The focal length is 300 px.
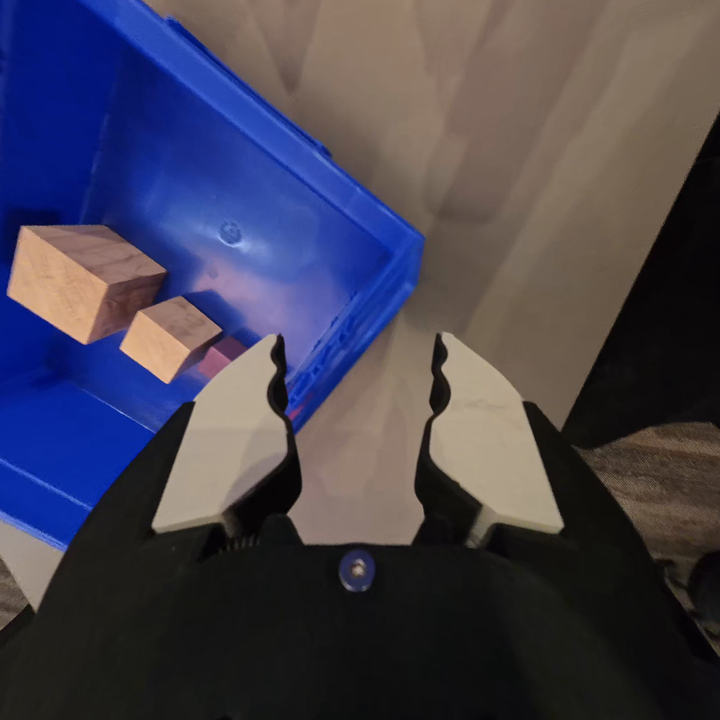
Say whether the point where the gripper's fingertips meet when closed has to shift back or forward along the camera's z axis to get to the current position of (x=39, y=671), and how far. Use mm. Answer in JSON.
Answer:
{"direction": "back", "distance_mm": 101}

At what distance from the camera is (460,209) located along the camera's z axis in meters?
0.184

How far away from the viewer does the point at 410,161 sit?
177mm

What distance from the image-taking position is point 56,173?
0.181m

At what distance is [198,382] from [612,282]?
31.3 cm

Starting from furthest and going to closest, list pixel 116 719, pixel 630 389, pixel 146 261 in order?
pixel 630 389 → pixel 146 261 → pixel 116 719

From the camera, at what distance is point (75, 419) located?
25.9 centimetres

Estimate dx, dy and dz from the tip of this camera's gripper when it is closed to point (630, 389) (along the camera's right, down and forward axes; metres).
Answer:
(0.218, 0.034, 0.101)

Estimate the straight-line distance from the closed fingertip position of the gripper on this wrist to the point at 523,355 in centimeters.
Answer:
13.8

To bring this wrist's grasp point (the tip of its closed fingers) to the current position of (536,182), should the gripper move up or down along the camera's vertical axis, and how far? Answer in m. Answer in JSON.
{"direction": "up", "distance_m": 0.091}

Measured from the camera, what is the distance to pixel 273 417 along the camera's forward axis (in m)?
0.083

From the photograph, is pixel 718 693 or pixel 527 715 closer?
pixel 527 715

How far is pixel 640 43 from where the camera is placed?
145mm

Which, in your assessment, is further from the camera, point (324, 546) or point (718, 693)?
point (718, 693)

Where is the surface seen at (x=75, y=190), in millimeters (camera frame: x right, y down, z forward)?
(-185, -110, 196)

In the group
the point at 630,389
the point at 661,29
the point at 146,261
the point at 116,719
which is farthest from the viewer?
the point at 630,389

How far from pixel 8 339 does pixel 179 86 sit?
21.5 centimetres

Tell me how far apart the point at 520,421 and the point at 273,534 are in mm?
67

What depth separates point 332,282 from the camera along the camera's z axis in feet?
0.693

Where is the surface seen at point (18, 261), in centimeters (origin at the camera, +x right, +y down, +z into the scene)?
(-19.7, -5.7, 17.4)

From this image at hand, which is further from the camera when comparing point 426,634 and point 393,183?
point 393,183

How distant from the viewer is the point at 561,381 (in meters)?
0.221

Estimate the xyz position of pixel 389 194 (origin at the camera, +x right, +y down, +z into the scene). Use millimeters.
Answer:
(18, -101, 185)

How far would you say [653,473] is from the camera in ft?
3.530

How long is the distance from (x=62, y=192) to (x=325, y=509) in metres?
0.322

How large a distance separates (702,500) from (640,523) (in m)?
0.214

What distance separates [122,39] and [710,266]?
384 millimetres
